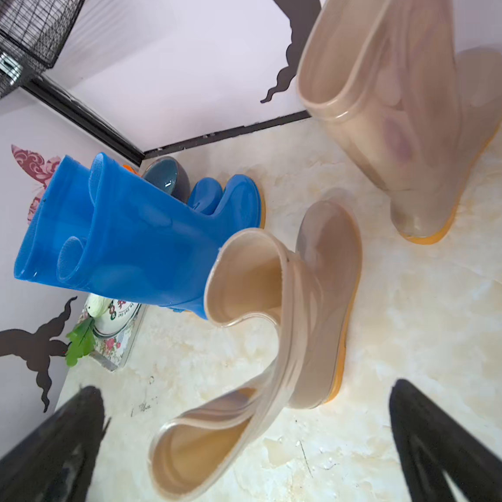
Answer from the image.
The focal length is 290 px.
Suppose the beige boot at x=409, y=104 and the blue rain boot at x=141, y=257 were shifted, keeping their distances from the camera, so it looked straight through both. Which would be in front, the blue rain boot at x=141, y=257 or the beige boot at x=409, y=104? the beige boot
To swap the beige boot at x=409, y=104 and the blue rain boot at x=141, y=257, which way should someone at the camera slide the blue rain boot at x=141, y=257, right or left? right
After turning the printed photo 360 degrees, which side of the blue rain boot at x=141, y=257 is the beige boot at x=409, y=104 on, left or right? right
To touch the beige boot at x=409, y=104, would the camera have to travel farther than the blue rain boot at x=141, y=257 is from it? no
